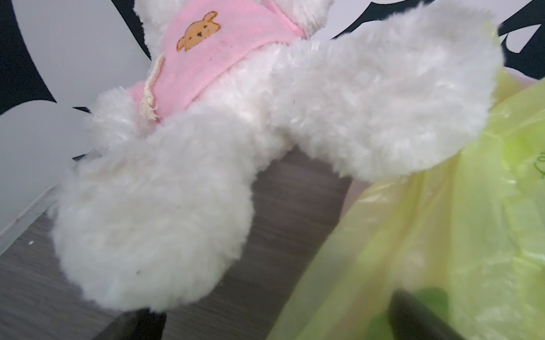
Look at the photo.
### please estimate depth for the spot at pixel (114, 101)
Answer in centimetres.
15.3 cm

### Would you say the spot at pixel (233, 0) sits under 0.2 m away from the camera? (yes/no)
yes

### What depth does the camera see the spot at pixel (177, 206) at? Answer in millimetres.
77 mm

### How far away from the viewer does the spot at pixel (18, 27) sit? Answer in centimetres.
20.6 cm

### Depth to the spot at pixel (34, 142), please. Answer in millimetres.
236 mm

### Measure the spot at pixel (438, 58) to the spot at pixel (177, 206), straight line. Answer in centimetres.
9.4 cm

